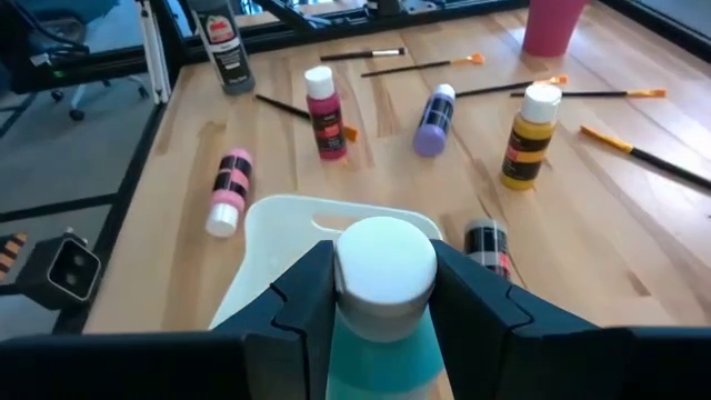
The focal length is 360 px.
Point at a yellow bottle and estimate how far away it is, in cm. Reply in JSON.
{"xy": [529, 136], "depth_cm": 30.6}
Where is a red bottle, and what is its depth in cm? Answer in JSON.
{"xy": [323, 111], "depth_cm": 36.3}
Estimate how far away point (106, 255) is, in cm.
34.8
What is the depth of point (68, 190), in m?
1.714
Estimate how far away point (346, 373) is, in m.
0.105
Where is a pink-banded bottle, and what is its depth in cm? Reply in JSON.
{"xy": [229, 190], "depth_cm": 34.9}
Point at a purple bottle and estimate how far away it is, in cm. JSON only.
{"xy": [432, 120], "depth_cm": 38.6}
